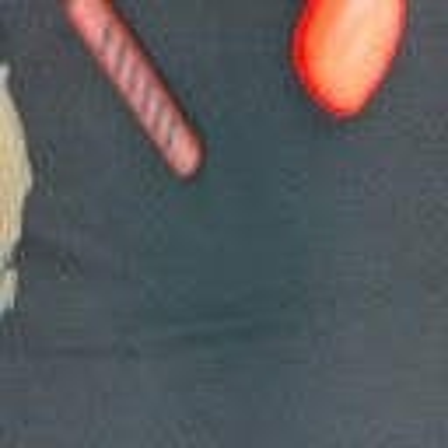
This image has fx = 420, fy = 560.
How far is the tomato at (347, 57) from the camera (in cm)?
22.7
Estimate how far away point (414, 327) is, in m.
0.31
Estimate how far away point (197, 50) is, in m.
0.26
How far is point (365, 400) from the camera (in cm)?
33.3
